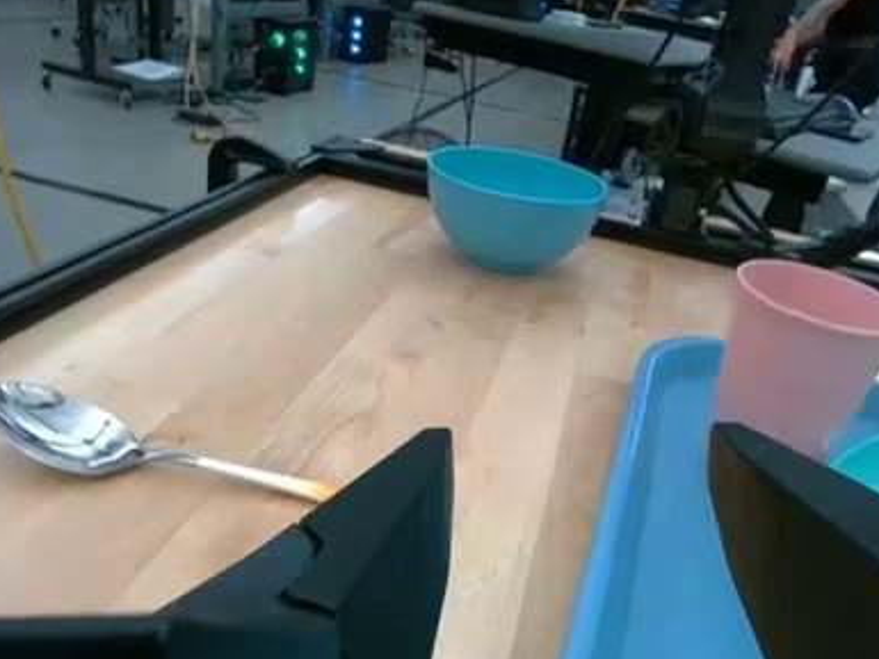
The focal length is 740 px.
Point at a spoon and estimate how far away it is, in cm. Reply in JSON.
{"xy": [55, 427], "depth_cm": 31.6}
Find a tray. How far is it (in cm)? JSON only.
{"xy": [660, 657], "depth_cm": 28.5}
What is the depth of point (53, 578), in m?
0.272
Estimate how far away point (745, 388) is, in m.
0.385
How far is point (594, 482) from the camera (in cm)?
38.1
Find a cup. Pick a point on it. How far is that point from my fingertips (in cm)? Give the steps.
Where the fingertips would meet: pixel (574, 448), depth ~ 11.0 cm
Cup: pixel (807, 368), depth ~ 36.0 cm
Forward = object depth - fingertip depth = 36.0 - 11.0 = 25.0 cm
Right of the fingertips ~ 13.7 cm
Down from the fingertips ~ 0.5 cm
Straight-line distance = sqrt(forward**2 + right**2 + down**2) = sqrt(25.0**2 + 13.7**2 + 0.5**2) = 28.5 cm
